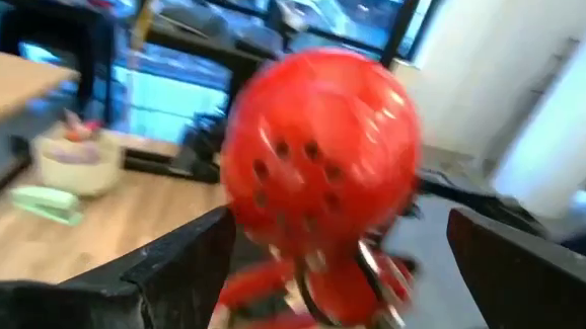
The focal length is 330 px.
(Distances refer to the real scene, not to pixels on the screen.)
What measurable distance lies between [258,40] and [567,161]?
2936mm

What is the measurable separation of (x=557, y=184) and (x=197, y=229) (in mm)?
3583

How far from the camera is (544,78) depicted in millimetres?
3184

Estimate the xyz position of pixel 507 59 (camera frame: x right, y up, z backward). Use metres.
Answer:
(2.052, 1.010, -3.053)

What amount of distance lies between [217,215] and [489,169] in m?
4.195

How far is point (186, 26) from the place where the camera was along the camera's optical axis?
107.1 centimetres

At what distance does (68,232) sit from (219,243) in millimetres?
672

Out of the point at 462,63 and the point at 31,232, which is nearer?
the point at 31,232

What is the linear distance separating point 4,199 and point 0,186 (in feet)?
0.138

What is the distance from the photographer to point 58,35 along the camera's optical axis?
71.55 inches

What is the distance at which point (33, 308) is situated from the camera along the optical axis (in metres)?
0.040

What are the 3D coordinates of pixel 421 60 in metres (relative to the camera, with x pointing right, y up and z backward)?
(1.206, 0.982, -3.042)

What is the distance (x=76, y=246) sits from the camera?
1.978ft

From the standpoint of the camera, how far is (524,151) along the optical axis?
298.9cm

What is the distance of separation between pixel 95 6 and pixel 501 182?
359.9cm

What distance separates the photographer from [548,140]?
2.772 metres

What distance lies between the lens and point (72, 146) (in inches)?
25.77

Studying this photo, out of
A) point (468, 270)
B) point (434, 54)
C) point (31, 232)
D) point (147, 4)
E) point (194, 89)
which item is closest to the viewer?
point (468, 270)

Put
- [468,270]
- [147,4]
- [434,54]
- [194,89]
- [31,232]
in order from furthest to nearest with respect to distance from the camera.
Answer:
[434,54]
[194,89]
[147,4]
[31,232]
[468,270]

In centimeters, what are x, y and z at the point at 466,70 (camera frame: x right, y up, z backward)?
(166.5, 90.3, -307.6)

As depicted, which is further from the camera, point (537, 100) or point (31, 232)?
point (537, 100)

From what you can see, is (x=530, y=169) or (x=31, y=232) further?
(x=530, y=169)

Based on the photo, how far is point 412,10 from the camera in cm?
70.4
